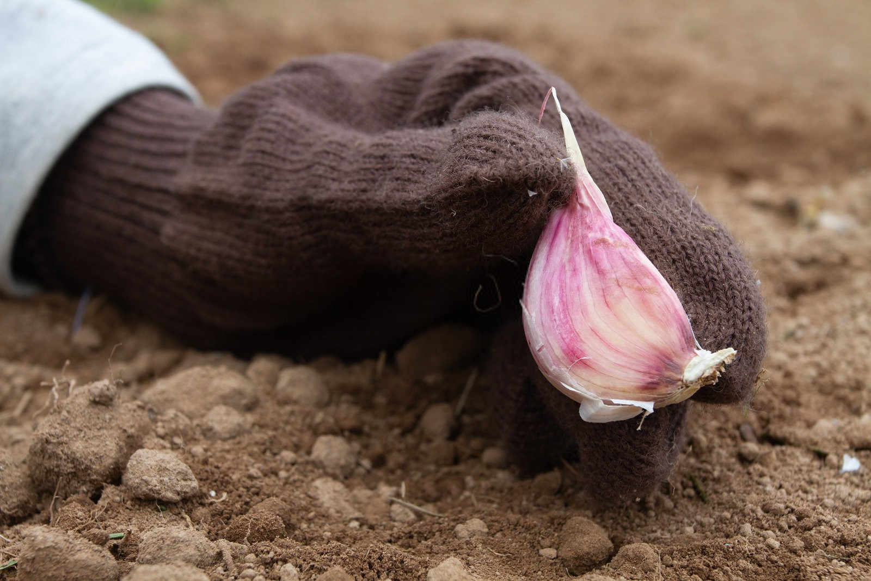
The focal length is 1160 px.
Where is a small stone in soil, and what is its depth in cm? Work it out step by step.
Location: (85, 444)
Endpoints: (30, 476), (145, 409)
Apparent span = √((145 - 30)² + (476 - 409)²) = 133 px
Actual span ≈ 2.7 cm
Depth = focal length × actual span / apparent span = 1160 × 2.7 / 133 = 23.5 cm
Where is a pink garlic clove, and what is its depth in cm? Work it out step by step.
Location: (607, 313)
Endpoints: (552, 91), (651, 412)
Apparent span = √((651 - 552)² + (412 - 91)²) = 336 px
Actual span ≈ 6.3 cm
Depth = focal length × actual span / apparent span = 1160 × 6.3 / 336 = 21.8 cm
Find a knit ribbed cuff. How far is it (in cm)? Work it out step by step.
Location: (111, 197)
Endpoints: (54, 285), (178, 95)
Apparent span = √((178 - 54)² + (285 - 95)²) = 227 px
Actual span ≈ 6.0 cm
Depth = focal length × actual span / apparent span = 1160 × 6.0 / 227 = 30.7 cm
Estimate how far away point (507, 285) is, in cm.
25.4
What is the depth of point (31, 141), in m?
0.30
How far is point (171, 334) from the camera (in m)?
0.31
